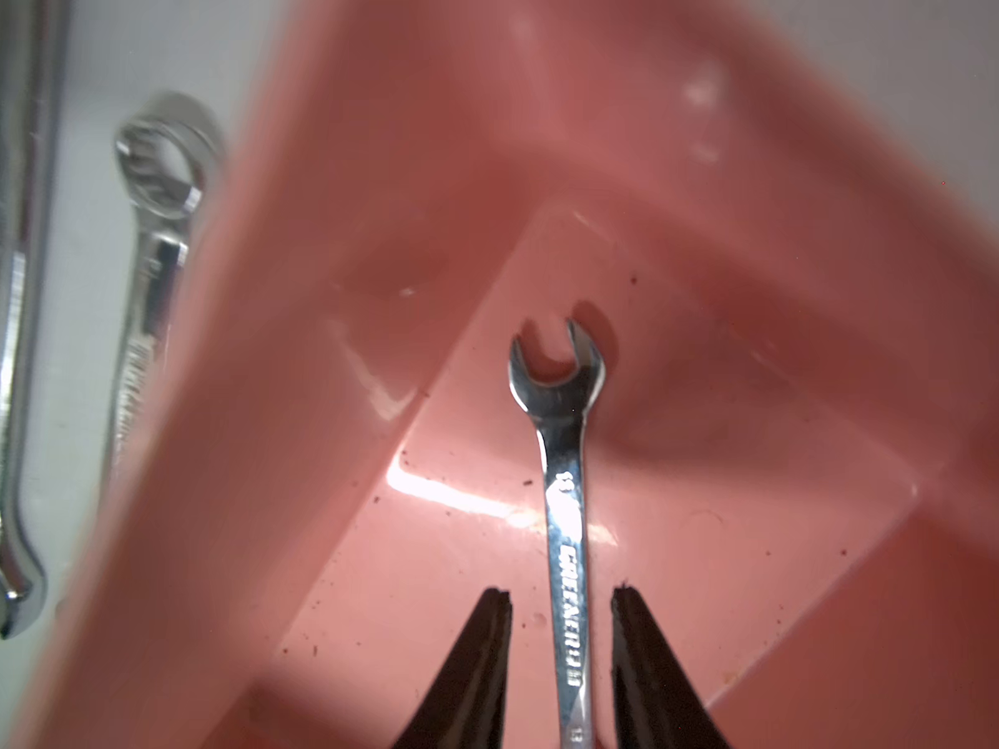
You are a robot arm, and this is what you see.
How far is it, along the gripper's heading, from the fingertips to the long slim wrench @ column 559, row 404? 4.1 cm.
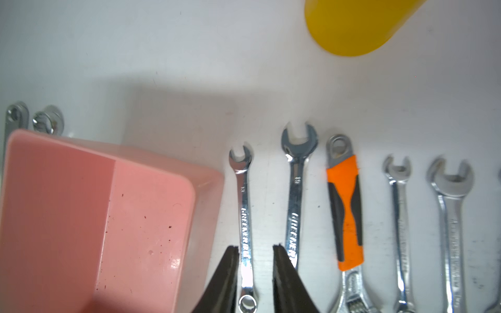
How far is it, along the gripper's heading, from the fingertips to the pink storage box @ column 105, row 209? 9.7 cm.
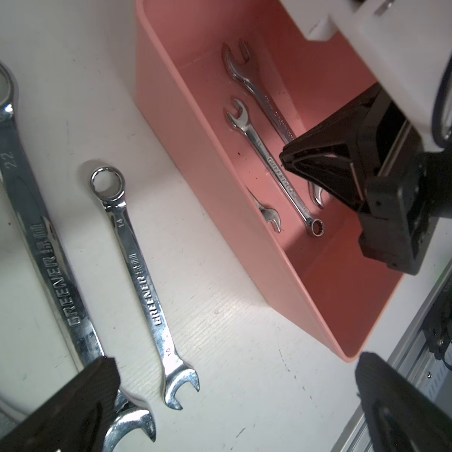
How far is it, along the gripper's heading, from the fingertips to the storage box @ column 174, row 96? 8.3 cm.
